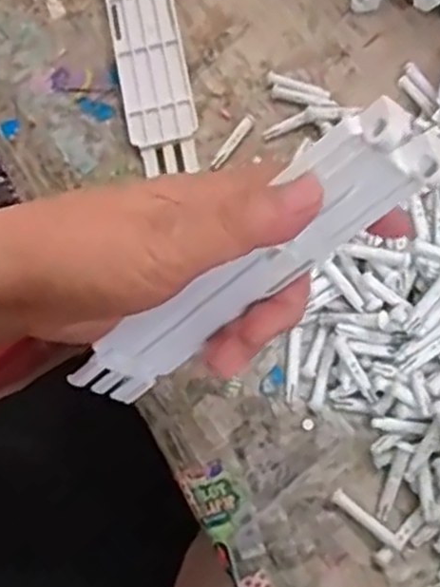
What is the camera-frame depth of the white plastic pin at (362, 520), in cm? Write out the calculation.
Edges: (333, 493), (401, 550)
True span parallel to the image plane ~ 4.3 cm
Span in pixels = sqrt((401 - 333)**2 + (550 - 493)**2) = 89 px
Focal length ~ 720 px
Depth = focal length * true span / span in pixels = 720 * 4.3 / 89 = 34.8 cm
